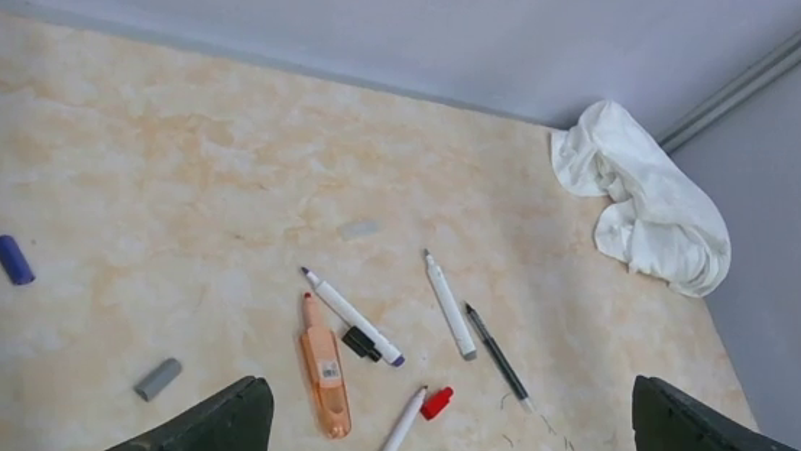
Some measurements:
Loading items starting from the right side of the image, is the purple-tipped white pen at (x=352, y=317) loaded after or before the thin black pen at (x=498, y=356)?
after
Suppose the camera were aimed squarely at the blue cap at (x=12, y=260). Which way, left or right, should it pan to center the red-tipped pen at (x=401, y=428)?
right
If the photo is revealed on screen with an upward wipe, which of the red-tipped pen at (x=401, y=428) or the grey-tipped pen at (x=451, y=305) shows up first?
the red-tipped pen
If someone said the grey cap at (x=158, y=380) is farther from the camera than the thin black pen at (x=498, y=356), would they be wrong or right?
wrong
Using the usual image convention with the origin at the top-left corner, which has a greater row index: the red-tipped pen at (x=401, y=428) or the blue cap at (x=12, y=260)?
the red-tipped pen
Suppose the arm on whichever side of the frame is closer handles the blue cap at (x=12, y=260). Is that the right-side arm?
no
